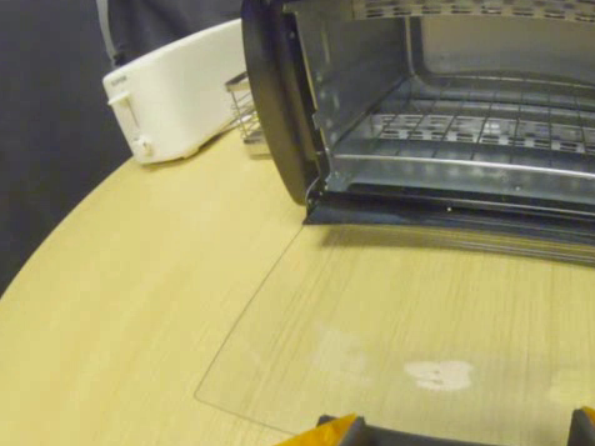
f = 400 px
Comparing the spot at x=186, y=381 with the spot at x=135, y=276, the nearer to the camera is the spot at x=186, y=381.
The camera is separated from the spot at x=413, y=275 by 0.26 metres.
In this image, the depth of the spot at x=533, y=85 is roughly 0.36 metres.
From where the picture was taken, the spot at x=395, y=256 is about 0.28 metres away.
